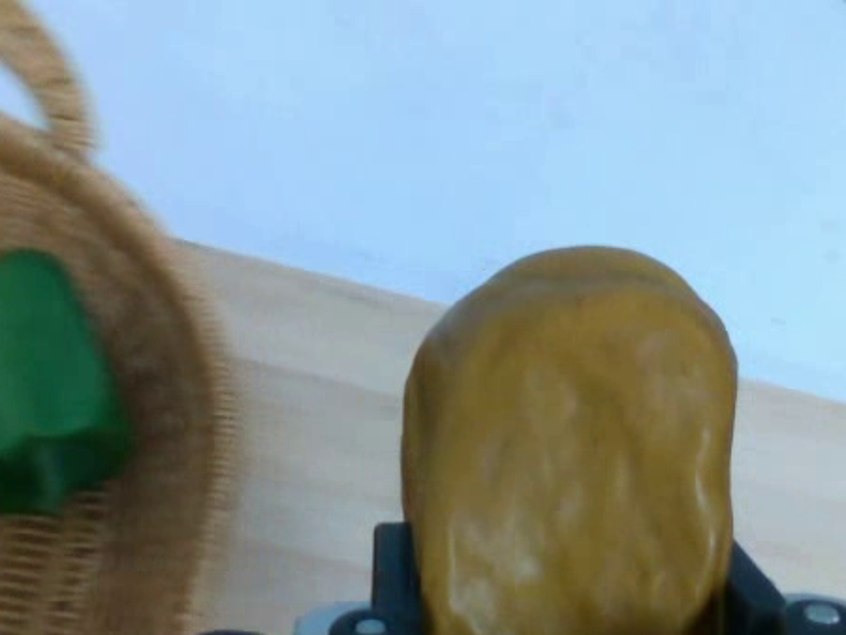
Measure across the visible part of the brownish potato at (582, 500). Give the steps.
Real size: about 4.7 cm
Edges: (405, 496), (730, 504)
Size in pixels = sqrt((730 - 405)^2 + (504 - 496)^2) = 325 px
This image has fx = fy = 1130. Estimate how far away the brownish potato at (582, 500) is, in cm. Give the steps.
Distance from the camera = focal length * real size / size in pixels = 1130 * 4.7 / 325 = 16.3 cm
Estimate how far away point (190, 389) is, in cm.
39.4
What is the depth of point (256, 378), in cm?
44.5
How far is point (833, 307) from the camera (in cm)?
50.2
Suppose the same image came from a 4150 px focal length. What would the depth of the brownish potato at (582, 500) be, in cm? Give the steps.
Distance from the camera = focal length * real size / size in pixels = 4150 * 4.7 / 325 = 60.0 cm
